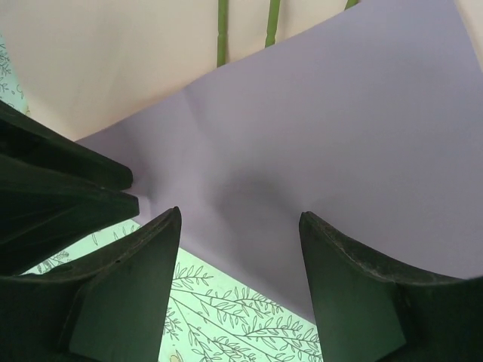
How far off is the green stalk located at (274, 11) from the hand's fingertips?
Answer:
11.2 cm
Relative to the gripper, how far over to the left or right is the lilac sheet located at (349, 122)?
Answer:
5.6 cm right
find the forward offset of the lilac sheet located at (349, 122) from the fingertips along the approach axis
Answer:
3.8 cm
